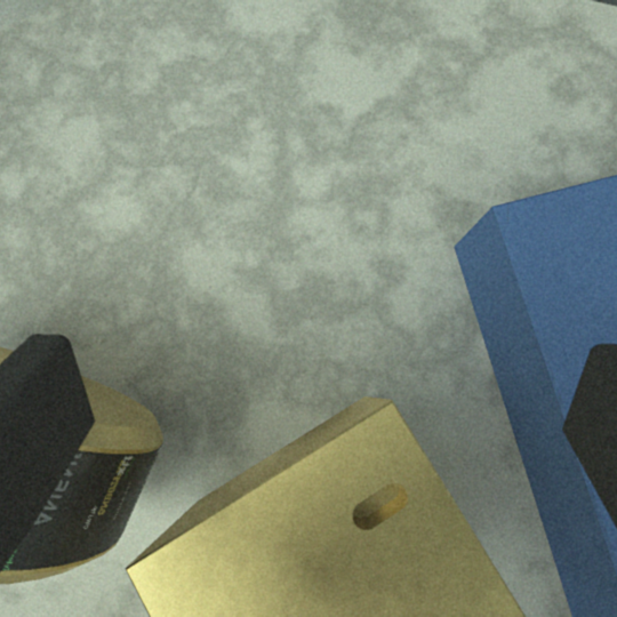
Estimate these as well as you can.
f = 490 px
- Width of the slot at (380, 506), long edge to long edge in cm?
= 0.6
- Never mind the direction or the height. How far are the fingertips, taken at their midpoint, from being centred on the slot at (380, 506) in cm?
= 2.8
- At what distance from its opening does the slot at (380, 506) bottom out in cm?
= 1.1
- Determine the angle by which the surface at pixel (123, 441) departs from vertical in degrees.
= 14
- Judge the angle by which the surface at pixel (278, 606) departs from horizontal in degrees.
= 0
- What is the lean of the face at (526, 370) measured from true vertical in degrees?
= 0
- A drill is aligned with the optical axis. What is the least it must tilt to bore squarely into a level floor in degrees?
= 9
